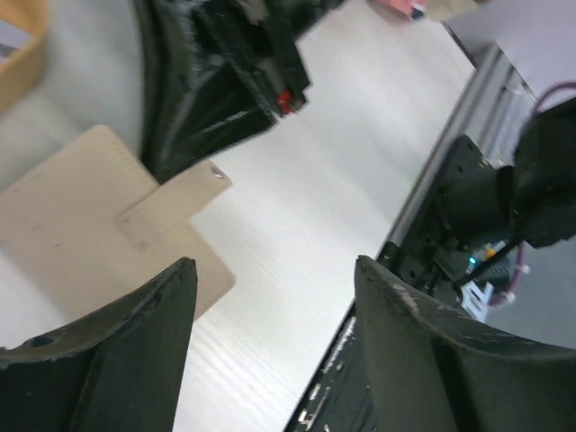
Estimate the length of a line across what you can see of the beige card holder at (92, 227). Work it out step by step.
Physical size ≈ 10.2 cm
Opposite edges: (52, 300), (197, 164)
Size in the image = √((197 - 52)² + (300 - 164)²) = 199 px
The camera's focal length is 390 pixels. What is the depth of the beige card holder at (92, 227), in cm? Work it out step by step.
Distance = focal length × physical size / size in the image = 390 × 10.2 / 199 = 20.0 cm
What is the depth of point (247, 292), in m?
0.25
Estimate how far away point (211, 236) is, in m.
0.25
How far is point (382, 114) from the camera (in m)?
0.36
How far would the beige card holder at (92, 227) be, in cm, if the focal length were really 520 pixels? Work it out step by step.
Distance = focal length × physical size / size in the image = 520 × 10.2 / 199 = 26.7 cm
